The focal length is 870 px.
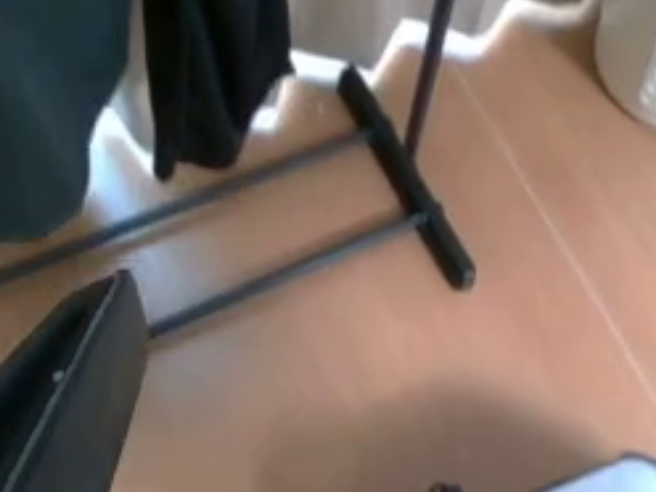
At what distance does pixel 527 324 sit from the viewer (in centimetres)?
123.9

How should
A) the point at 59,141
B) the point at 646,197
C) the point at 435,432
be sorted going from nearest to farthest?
the point at 59,141
the point at 435,432
the point at 646,197

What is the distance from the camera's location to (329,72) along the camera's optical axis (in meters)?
1.405

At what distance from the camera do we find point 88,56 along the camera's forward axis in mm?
606

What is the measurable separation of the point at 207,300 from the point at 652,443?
2.164 feet

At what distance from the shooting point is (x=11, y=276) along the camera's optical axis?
1.246 meters

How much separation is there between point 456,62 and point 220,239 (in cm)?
50.0

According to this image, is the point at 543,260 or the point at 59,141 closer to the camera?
the point at 59,141

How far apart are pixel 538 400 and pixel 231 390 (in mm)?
427

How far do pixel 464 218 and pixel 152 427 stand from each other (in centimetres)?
54.8

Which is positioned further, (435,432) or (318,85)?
(318,85)

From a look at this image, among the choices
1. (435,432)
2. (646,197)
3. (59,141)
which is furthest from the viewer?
(646,197)

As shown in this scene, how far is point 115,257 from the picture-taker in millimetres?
1269

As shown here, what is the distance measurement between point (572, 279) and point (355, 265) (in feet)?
1.074

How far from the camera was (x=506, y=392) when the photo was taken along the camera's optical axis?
1.190 meters

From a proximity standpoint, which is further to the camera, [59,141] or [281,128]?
[281,128]

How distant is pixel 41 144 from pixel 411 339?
0.774 metres

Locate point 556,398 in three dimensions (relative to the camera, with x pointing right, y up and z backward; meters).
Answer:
(0.326, -0.216, -1.189)

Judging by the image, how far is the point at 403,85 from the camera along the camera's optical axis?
1.425m

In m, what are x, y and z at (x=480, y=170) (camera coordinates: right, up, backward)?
(0.241, 0.116, -1.356)

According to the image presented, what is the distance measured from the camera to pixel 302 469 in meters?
1.131

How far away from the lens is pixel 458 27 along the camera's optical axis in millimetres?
1430

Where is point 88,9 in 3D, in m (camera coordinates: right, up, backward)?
(-0.155, 0.154, -0.602)
